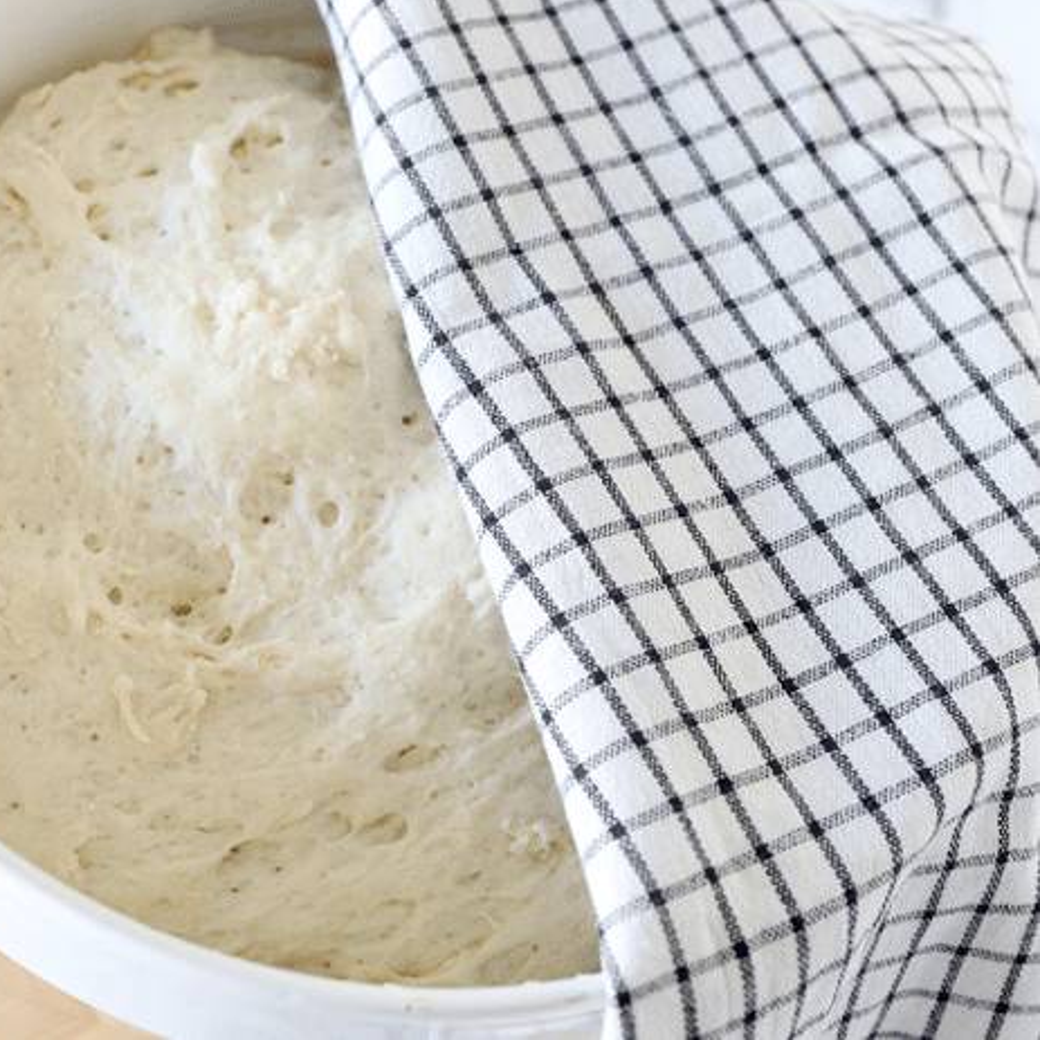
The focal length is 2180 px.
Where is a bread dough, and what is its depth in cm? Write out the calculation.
Location: (189, 537)
Opposite edges: (7, 120), (385, 975)
Span in the image = √((385 - 7)² + (975 - 120)²) = 935 px
Physical span ≈ 22.0 cm
Depth = focal length × physical span / span in the image = 2180 × 22.0 / 935 = 51.3 cm
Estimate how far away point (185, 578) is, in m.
0.51
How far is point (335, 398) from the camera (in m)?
0.52
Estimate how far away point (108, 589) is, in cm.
50.8
